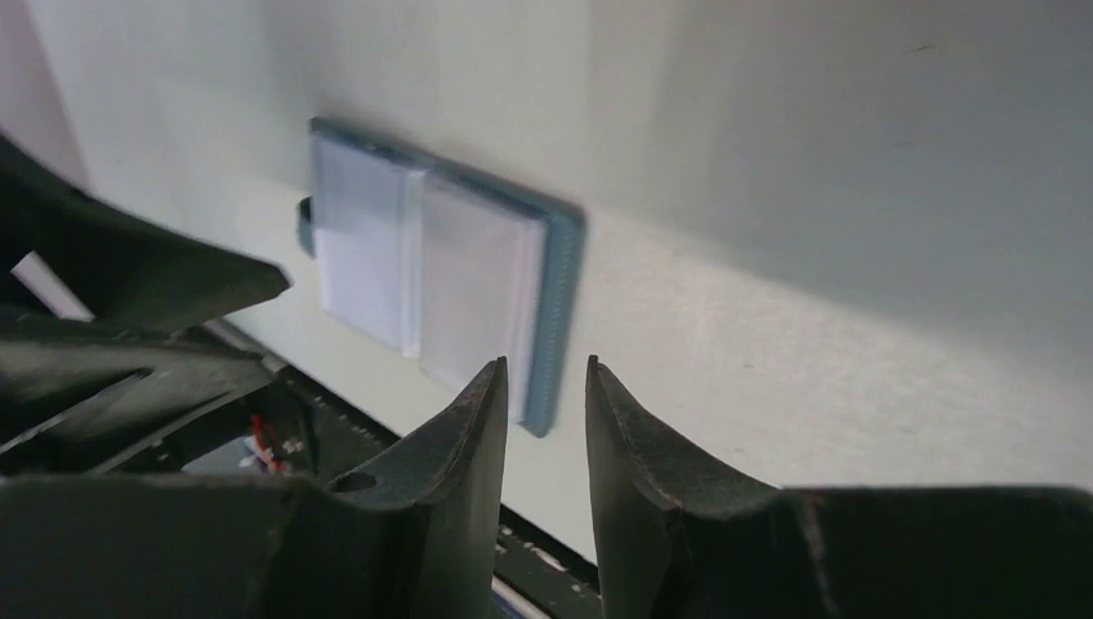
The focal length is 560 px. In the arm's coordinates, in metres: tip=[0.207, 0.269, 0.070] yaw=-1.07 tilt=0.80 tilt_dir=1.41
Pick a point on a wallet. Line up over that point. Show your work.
Wallet: pixel (440, 285)
Going straight down, the gripper lands at: (653, 302)
Offset right in the image: about -0.095 m
Offset up in the image: about -0.014 m (as if seen from straight overhead; perspective puts the point's pixel above the landing spot)
Image right, in the arm's axes = (cos(yaw), sin(yaw)) = (cos(-1.07), sin(-1.07)) = (0.480, -0.877)
Image up, in the arm's axes = (-sin(yaw), cos(yaw)) = (0.877, 0.480)
Move = offset right * image right + offset up * image up = -0.095 * (0.480, -0.877) + (-0.014) * (0.877, 0.480) = (-0.058, 0.077) m
Target = tip + move = (0.207, 0.269) + (-0.058, 0.077) = (0.149, 0.346) m
Distance to move = sqrt((-0.058)^2 + 0.077^2) = 0.096 m
Lined up before the move (within 0.02 m)? 0.096 >= 0.02, so no
